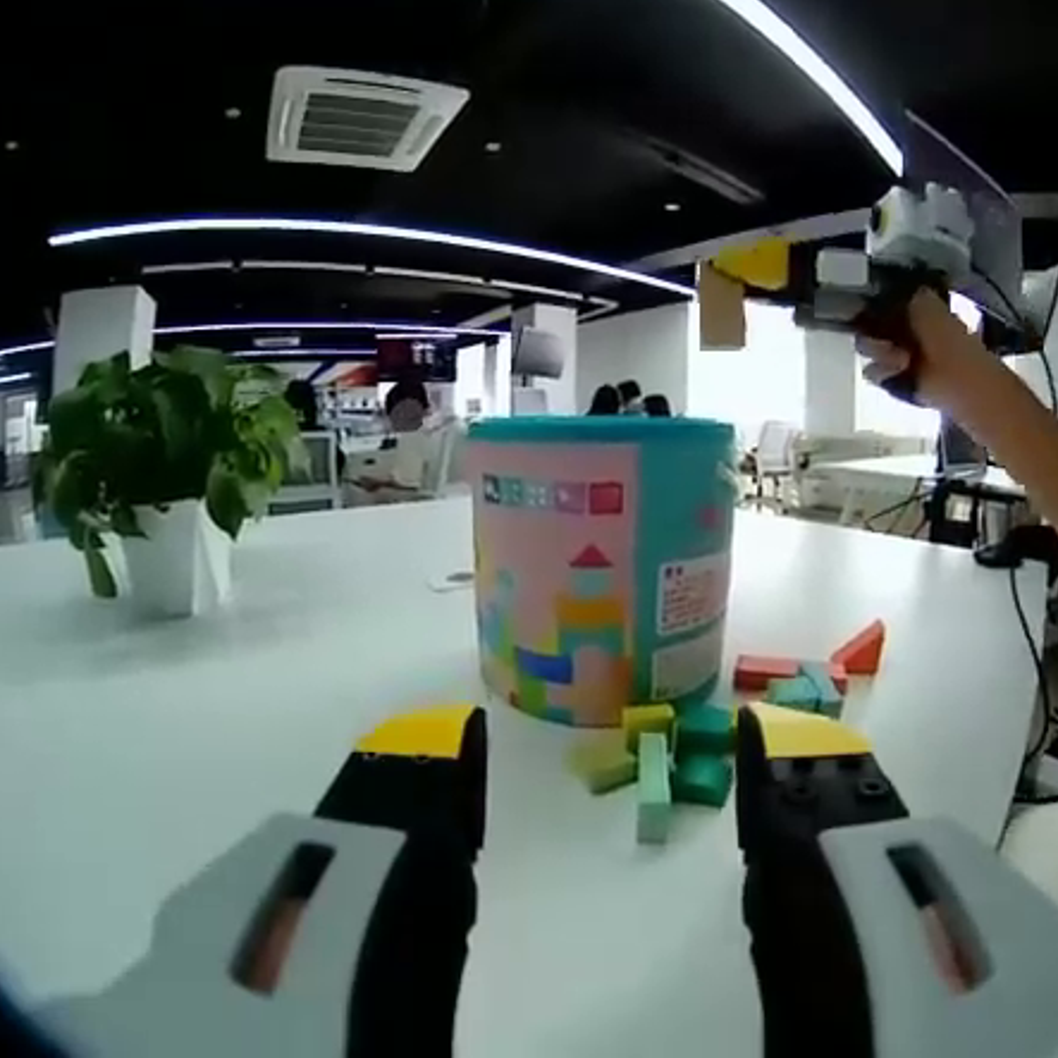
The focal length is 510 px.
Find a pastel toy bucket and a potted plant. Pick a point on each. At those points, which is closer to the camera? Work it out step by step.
Pastel toy bucket: pixel (600, 509), depth ≈ 29.0 cm
Potted plant: pixel (170, 450), depth ≈ 34.6 cm
Depths: 29.0 < 34.6
Closer to the camera: pastel toy bucket
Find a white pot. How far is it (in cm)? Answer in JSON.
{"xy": [180, 567], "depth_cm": 40.1}
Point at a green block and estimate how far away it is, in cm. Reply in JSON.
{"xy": [700, 777], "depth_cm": 23.9}
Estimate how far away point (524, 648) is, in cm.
31.8
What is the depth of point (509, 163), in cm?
312.5
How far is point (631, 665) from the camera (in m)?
0.307
